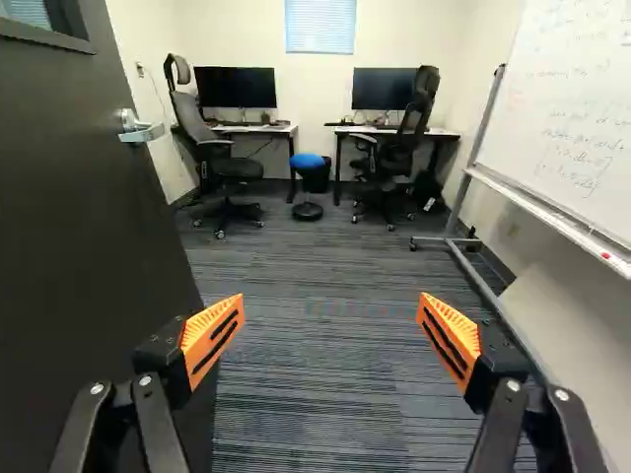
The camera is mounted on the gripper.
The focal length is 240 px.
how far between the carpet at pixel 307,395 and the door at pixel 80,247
roughly 963mm
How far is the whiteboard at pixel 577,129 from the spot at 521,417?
roughly 1264mm
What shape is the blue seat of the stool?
The blue seat is round.
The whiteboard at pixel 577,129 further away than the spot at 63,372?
yep
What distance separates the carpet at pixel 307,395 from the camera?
roughly 1017mm
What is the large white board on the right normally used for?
It is used for writing and drawing with erasable markers.
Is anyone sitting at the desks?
No, nobody is.
